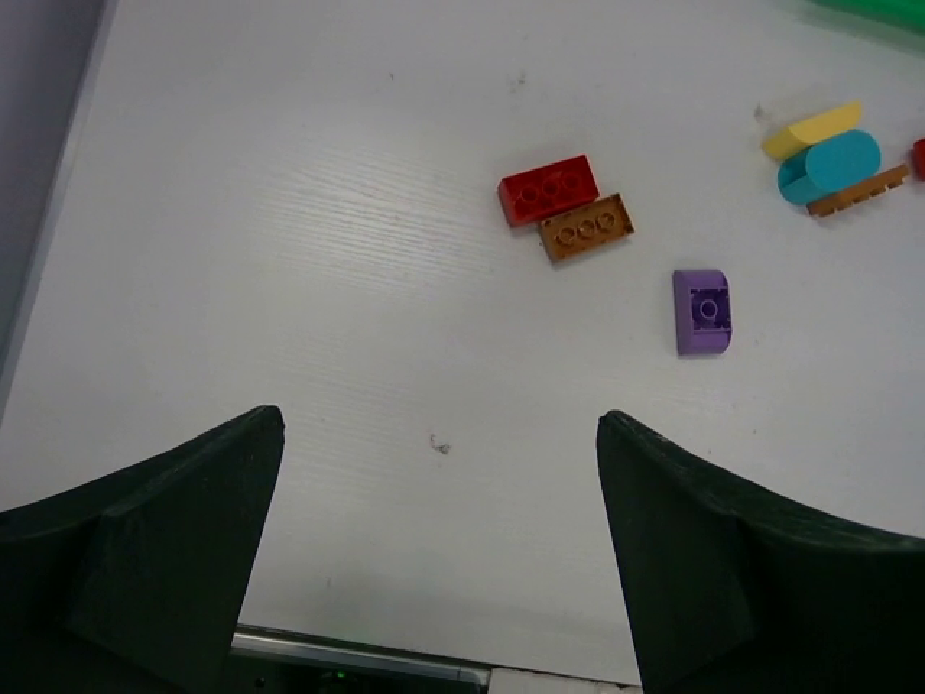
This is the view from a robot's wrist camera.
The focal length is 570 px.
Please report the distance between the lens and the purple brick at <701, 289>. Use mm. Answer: 397 millimetres or so.
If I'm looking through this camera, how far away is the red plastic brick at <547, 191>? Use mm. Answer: I'd say 395 millimetres.
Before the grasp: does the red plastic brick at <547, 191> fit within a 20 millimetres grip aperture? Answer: nope
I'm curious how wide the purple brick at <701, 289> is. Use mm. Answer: Roughly 37 millimetres.
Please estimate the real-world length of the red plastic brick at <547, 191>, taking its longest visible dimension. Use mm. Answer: Roughly 69 millimetres.
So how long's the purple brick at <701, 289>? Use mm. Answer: close to 59 millimetres
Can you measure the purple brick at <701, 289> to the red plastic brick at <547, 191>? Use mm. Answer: I get 129 millimetres.
